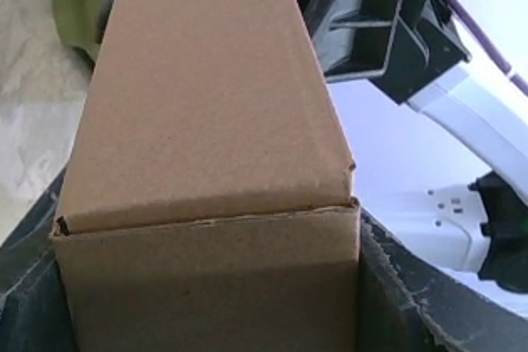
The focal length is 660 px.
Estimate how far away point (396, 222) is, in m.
0.55
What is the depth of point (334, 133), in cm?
11.5
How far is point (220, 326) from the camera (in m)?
0.12
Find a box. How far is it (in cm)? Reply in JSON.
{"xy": [205, 238], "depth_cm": 10.5}
